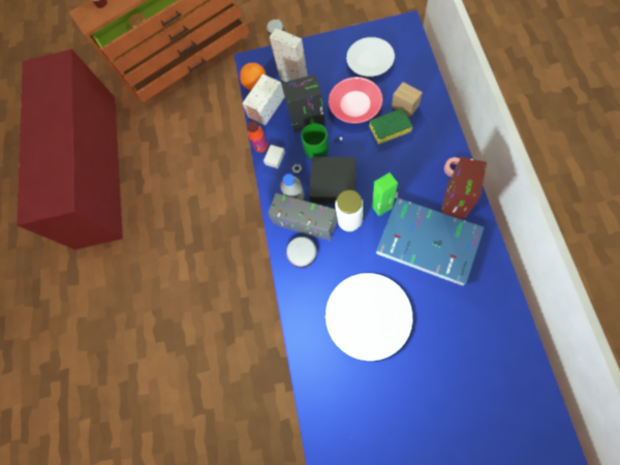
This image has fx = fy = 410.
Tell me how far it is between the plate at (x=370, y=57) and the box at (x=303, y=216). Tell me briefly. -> Close to 0.63 meters.
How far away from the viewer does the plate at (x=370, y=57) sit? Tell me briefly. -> Approximately 1.35 meters.
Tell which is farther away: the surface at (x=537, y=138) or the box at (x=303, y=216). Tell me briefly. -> My answer is the surface at (x=537, y=138).
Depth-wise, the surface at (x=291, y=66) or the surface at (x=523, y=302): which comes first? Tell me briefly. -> It's the surface at (x=523, y=302).
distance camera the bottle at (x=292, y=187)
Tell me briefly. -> That's 1.12 meters.
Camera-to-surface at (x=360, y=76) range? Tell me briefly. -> It's roughly 1.34 meters from the lens.
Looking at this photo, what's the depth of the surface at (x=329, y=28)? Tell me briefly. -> That's 2.38 meters.
